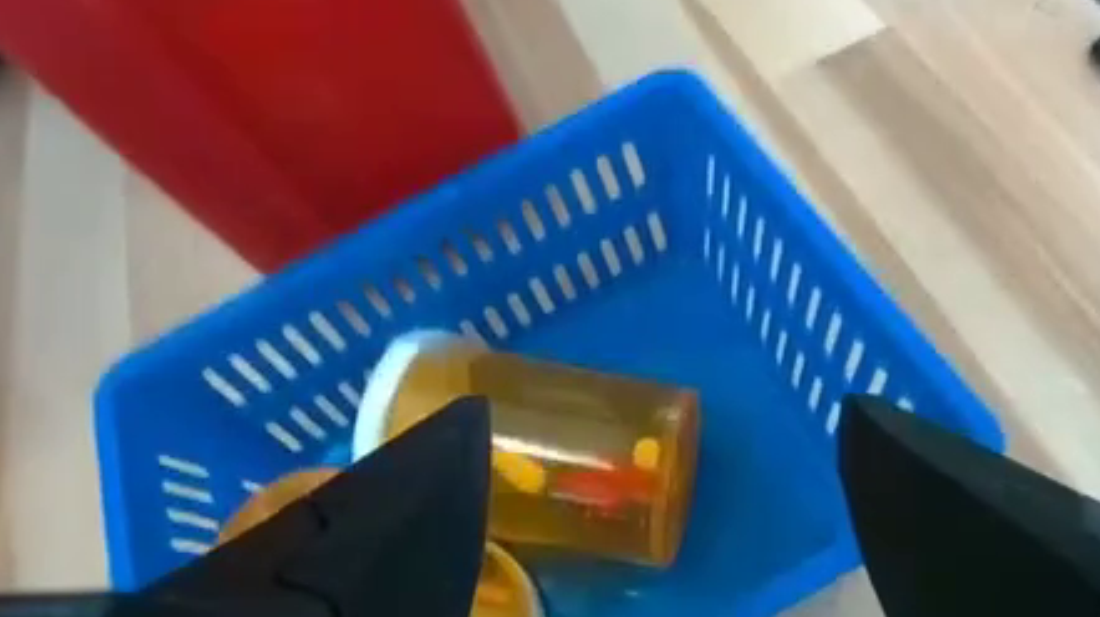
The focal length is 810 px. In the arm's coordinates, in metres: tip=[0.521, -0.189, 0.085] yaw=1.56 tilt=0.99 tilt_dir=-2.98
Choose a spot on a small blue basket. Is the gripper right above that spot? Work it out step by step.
Small blue basket: pixel (623, 250)
Spot straight below the gripper: (754, 595)
Offset right in the image ~ -0.023 m
Offset up in the image ~ 0.086 m
Image right, in the arm's axes = (cos(yaw), sin(yaw)) = (cos(1.56), sin(1.56)) = (0.011, 1.000)
Image up, in the arm's axes = (-sin(yaw), cos(yaw)) = (-1.000, 0.011)
Move = offset right * image right + offset up * image up = -0.023 * (0.011, 1.000) + 0.086 * (-1.000, 0.011) = (-0.086, -0.022) m
New position = tip + move = (0.521, -0.189) + (-0.086, -0.022) = (0.435, -0.211) m
Length of the move = sqrt((-0.086)**2 + (-0.022)**2) = 0.089 m
Lined up (within 0.02 m)? 0.089 >= 0.02, so no
